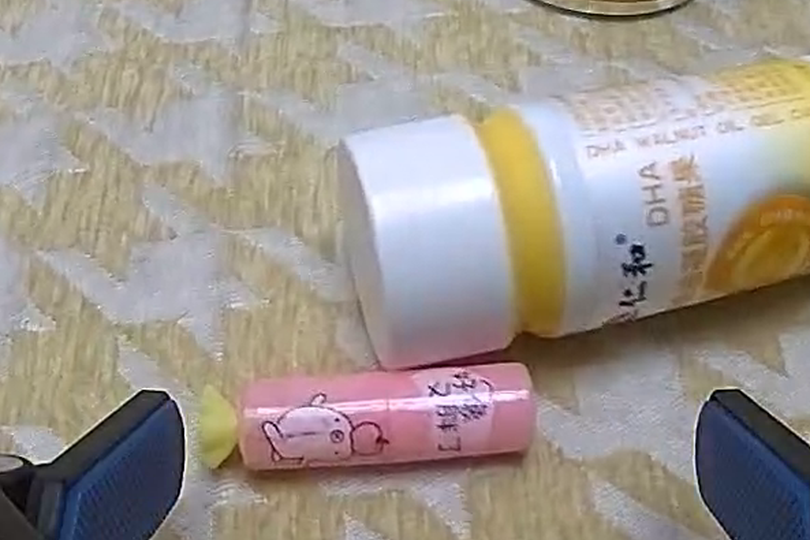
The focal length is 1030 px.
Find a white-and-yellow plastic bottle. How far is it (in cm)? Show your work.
Position in the image: (609, 209)
Opposite edges: (594, 92), (639, 319)
Size in the image = sqrt((639 - 594)**2 + (319 - 92)**2) = 231 px
Actual size ~ 4.2 cm
Depth = focal length * actual size / size in the image = 1030 * 4.2 / 231 = 18.7 cm
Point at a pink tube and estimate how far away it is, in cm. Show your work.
Position in the image: (384, 416)
Opposite edges: (364, 372), (370, 466)
Size in the image = sqrt((370 - 364)**2 + (466 - 372)**2) = 94 px
Actual size ~ 1.7 cm
Depth = focal length * actual size / size in the image = 1030 * 1.7 / 94 = 18.6 cm
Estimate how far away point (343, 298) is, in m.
0.209
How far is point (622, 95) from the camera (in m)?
0.190
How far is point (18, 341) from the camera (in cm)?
19.7
